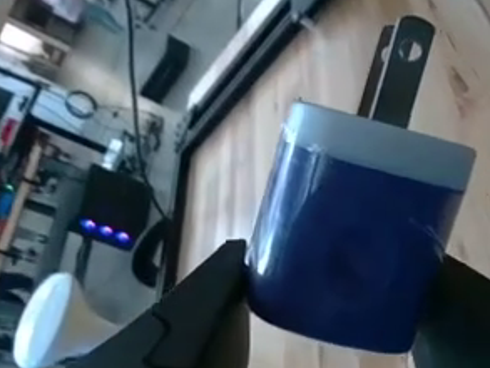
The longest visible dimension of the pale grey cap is 2.8 cm.
